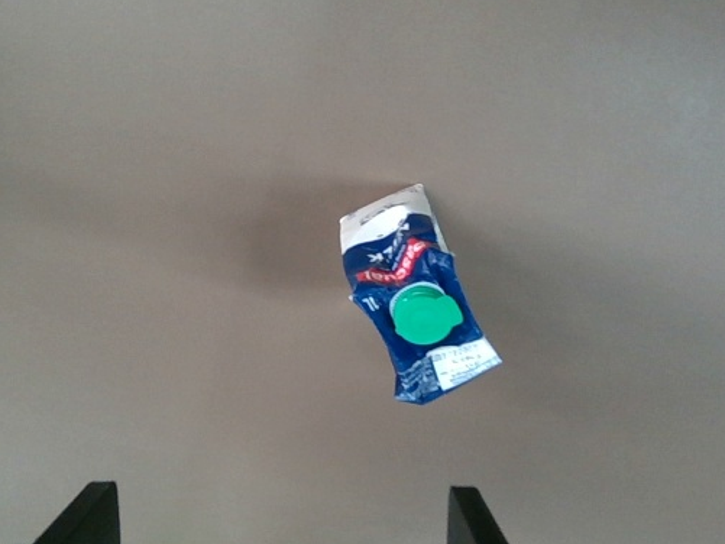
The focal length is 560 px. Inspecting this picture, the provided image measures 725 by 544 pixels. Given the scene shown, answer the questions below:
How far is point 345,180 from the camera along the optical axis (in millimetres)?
462

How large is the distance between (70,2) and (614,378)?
1.820 feet

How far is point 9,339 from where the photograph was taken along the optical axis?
0.505m

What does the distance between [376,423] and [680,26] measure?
407 millimetres

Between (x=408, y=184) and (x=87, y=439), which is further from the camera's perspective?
(x=87, y=439)

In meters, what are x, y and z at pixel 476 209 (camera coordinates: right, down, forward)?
(0.094, -0.051, 0.471)

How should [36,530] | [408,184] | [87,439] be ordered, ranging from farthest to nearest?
[36,530]
[87,439]
[408,184]

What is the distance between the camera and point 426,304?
295 millimetres

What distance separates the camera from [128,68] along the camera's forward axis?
42.9 centimetres

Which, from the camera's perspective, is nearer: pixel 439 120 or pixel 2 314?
pixel 439 120

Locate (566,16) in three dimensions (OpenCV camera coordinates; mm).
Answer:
(149, -187, 425)

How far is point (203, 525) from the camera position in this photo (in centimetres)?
58.2

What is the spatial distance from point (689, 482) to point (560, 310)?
0.791ft

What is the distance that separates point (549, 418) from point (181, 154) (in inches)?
16.21

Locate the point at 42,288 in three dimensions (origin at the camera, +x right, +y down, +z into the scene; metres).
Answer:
(-0.290, 0.015, 0.489)

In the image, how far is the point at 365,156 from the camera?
1.495 ft

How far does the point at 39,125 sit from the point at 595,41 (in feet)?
1.435

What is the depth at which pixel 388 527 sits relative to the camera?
1.913 feet

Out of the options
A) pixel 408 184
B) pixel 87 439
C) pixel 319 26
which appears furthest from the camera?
pixel 87 439

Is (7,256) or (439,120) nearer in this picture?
(439,120)

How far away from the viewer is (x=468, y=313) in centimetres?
29.9

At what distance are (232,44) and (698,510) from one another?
0.624 metres

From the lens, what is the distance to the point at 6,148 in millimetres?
447
